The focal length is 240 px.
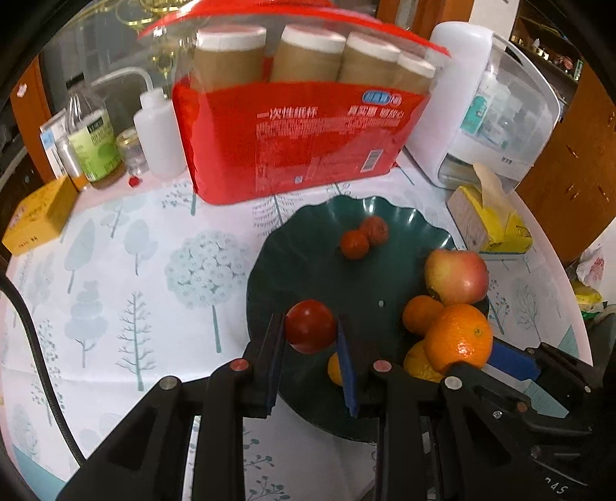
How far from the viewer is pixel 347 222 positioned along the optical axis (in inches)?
9.74

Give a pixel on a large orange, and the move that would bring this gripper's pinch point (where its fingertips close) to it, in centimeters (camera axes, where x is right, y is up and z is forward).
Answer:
(458, 337), offset (8.1, -0.6, -2.8)

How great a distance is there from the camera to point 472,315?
0.351ft

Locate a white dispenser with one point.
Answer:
[489, 104]

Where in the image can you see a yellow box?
[39,216]

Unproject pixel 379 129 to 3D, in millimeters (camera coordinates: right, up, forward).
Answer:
(82, 148, 228)

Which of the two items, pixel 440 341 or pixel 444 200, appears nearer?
pixel 440 341

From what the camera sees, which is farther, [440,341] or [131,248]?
[131,248]

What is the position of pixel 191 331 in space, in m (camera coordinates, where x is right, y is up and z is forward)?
(-0.100, -0.060, 0.182)

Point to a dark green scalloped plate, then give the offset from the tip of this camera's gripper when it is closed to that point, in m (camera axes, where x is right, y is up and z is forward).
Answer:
(308, 278), offset (0.002, 0.020, 0.085)

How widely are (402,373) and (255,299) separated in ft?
0.43

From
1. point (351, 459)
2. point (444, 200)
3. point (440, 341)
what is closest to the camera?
point (440, 341)

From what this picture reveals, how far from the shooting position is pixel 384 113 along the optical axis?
20.5cm

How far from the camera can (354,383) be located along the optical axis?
0.240ft

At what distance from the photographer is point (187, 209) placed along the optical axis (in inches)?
9.97

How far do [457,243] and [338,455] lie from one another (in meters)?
0.29

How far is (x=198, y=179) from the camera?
22.3 centimetres

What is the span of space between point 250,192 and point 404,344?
0.732 ft

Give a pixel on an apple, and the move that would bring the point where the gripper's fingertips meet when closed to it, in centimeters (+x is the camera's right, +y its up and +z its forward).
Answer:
[457, 276], offset (13.1, 2.2, 4.5)

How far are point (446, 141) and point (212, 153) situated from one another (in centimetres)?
29.7

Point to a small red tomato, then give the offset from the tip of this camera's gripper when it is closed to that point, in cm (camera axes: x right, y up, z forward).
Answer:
[310,326], offset (0.2, 0.4, -2.1)

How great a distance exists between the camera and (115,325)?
0.17 metres

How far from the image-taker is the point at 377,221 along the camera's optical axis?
9.02 inches
